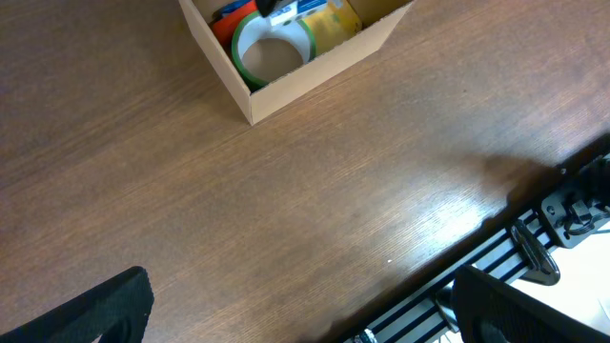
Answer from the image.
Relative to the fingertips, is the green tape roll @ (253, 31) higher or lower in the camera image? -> higher
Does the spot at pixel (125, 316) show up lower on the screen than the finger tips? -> yep
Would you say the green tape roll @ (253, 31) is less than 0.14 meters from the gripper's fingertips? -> nope
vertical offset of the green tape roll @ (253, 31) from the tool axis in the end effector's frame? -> up by 0.061 meters
